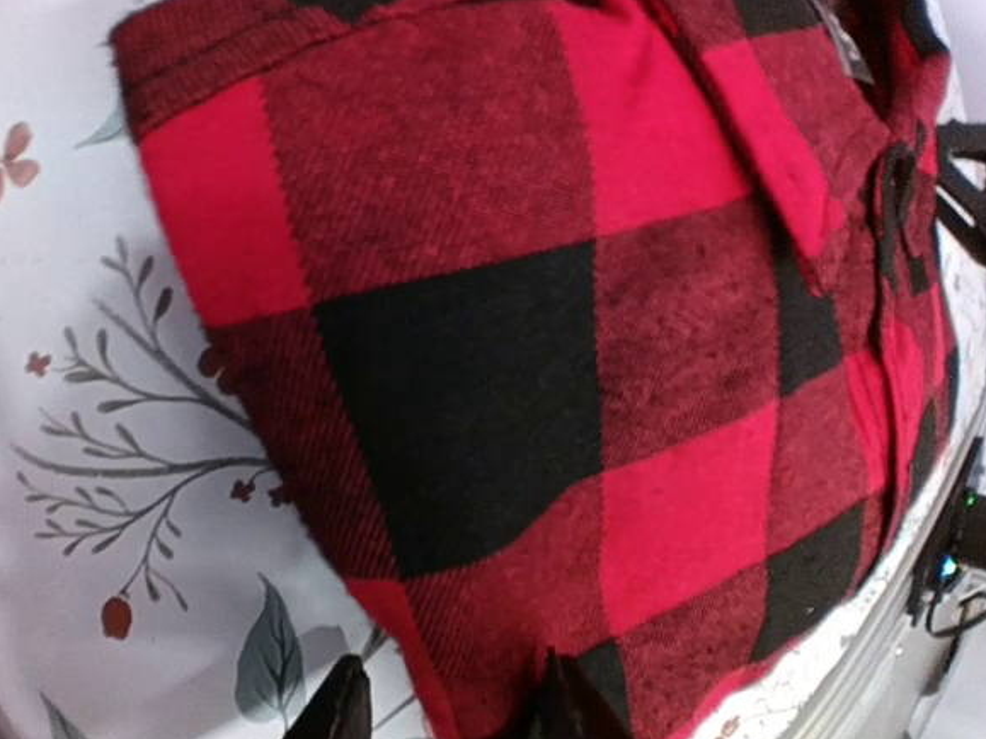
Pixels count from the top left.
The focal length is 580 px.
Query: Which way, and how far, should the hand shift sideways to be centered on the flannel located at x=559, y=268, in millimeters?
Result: 14 mm to the right
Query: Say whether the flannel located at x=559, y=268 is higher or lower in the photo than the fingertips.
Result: higher
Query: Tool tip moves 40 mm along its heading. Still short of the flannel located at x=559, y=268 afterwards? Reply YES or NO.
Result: NO
